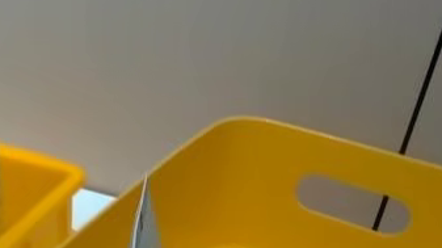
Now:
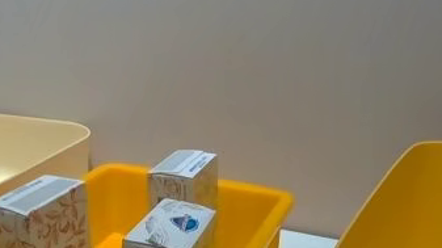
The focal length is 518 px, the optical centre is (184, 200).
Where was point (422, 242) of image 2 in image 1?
[235, 223]
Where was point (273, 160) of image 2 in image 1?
[93, 119]
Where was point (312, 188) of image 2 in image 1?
[136, 152]
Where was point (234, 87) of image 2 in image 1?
[44, 32]
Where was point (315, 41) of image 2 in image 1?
out of view
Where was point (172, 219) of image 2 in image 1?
out of view
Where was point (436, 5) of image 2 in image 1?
out of view
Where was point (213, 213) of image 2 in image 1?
out of view
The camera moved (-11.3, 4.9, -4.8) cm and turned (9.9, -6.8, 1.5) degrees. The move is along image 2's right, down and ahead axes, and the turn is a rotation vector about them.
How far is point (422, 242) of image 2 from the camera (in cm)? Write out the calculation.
In image 1: (235, 223)
Lens distortion: small
With the camera's turn undone = (235, 223) rotated by (-9.9, 6.8, -1.5) degrees = (302, 313)
Shift in x = 302 − 422 = -120 px
Pixels from centre = 302 − 184 = 118 px
Depth = (focal length × move right − pixels from centre × move ahead) / shift = (518 × (-11.3) − 118 × (-4.8)) / (-120) = (-5853.4 − (-566.4)) / (-120) = -5287 / (-120) = 44.1 cm
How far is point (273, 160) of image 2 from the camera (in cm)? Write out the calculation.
In image 1: (93, 119)
Lens distortion: small
With the camera's turn undone = (93, 119) rotated by (-9.9, 6.8, -1.5) degrees = (155, 211)
Shift in x = 155 − 273 = -118 px
Pixels from centre = 155 − 184 = -29 px
Depth = (focal length × move right − pixels from centre × move ahead) / shift = (518 × (-11.3) − (-29) × (-4.8)) / (-118) = (-5853.4 − 139.2) / (-118) = -5992.6 / (-118) = 50.8 cm
